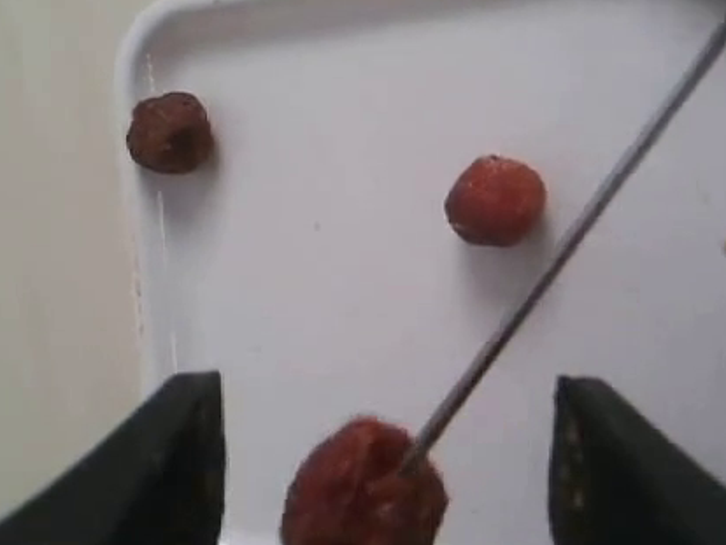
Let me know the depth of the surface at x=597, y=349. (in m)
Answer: 0.240 metres.
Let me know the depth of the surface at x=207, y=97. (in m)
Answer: 0.278 metres.
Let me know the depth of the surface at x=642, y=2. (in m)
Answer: 0.223 metres.
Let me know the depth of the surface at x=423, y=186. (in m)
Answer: 0.254 metres.
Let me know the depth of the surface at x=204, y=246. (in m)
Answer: 0.286 metres.
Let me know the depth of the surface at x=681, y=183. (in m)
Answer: 0.225 metres.
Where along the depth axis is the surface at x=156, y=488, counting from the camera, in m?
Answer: 0.093 metres.
